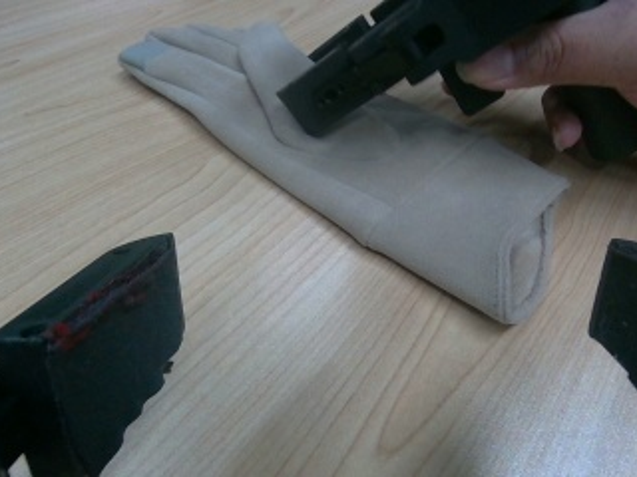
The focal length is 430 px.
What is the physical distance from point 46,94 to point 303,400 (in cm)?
21.4

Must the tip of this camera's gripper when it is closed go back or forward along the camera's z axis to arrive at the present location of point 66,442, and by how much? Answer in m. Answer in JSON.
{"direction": "back", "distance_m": 0.052}

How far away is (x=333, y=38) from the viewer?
0.664 feet

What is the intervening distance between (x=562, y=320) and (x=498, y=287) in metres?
0.03

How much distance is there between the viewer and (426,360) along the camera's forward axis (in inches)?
5.27

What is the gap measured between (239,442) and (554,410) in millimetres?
91

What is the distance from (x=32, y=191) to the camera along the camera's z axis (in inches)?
7.26

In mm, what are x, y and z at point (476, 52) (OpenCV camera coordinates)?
(51, -60, 135)

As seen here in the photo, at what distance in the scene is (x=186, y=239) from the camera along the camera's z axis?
0.17m

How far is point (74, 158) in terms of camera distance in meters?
0.20

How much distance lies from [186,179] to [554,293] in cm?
15.4

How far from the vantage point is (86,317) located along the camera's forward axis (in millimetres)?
63

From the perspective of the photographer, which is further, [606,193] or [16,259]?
[606,193]

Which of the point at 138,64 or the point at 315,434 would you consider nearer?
the point at 315,434

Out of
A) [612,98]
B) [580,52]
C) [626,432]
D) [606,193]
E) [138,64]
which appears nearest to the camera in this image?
[626,432]

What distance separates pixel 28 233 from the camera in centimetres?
16.9

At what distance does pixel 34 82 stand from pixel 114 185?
107 millimetres

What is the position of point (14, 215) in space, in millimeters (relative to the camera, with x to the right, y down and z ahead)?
(-118, -9, 175)

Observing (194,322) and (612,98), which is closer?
(194,322)

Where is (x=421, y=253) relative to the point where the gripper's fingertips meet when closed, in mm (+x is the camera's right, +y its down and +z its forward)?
(20, -2, 40)

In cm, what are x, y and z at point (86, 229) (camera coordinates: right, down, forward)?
(-8.8, -0.3, 17.1)

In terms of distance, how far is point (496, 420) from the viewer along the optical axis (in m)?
0.12

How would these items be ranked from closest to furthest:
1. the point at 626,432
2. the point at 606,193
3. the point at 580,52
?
the point at 626,432 < the point at 580,52 < the point at 606,193

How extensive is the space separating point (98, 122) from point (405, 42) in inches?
6.20

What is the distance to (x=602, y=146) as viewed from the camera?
0.575 ft

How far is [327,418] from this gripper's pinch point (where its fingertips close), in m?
0.05

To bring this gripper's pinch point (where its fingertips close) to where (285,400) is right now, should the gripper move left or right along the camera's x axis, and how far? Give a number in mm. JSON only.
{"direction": "left", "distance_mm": 26}
